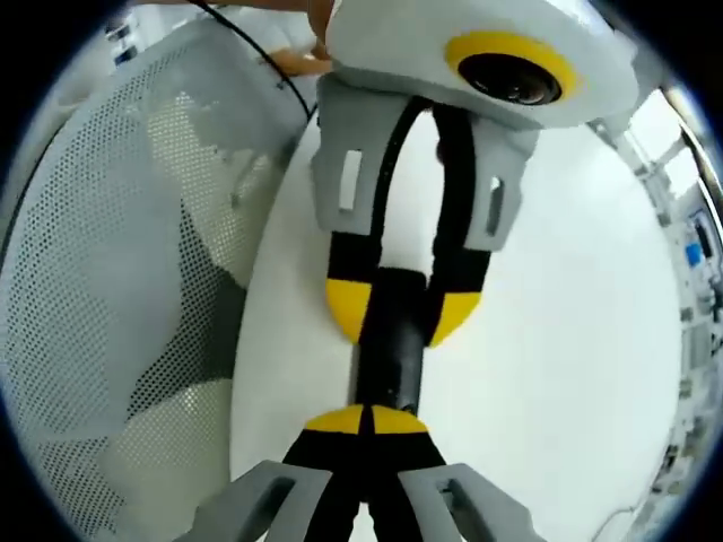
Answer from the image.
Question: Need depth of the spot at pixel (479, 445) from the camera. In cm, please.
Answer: 14.5 centimeters

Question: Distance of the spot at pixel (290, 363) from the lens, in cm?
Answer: 14.8 centimeters

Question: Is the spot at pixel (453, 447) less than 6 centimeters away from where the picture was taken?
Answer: Nope

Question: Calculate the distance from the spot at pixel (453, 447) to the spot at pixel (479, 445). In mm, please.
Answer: 25 millimeters

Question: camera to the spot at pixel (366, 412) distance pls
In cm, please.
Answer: 10.2 centimeters

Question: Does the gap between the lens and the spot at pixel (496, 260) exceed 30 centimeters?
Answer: Nope

